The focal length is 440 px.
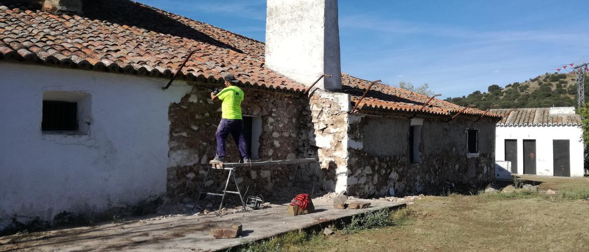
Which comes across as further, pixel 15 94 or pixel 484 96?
pixel 484 96

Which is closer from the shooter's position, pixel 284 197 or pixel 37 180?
pixel 37 180

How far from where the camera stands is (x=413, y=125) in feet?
41.7

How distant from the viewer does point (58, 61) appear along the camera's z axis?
639 centimetres

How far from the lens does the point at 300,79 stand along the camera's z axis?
1061 centimetres

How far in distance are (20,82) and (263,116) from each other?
4.47m

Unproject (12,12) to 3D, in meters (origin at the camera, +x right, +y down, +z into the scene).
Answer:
(-5.37, -2.17, 8.43)

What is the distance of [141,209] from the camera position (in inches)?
291

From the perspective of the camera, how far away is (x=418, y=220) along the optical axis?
8.33 m

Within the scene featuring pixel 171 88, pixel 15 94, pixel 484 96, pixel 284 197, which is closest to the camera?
pixel 15 94

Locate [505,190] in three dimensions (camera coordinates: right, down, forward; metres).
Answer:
(6.67, 2.02, 13.95)

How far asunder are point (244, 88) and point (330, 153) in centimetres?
255

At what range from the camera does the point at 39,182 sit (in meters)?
6.36

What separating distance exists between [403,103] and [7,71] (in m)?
9.30

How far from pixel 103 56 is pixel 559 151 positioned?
22.2 m

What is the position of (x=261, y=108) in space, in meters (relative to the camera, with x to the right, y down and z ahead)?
(-0.69, -0.36, 9.22)

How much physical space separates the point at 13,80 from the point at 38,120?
64cm

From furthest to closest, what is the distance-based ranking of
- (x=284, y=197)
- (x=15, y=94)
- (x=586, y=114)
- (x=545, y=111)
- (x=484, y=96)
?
(x=484, y=96)
(x=545, y=111)
(x=586, y=114)
(x=284, y=197)
(x=15, y=94)

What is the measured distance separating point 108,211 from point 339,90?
5.89 meters

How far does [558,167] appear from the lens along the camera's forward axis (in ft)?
72.4

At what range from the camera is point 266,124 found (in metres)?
9.38

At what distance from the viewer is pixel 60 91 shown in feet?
21.7

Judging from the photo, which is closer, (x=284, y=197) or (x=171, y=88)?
(x=171, y=88)
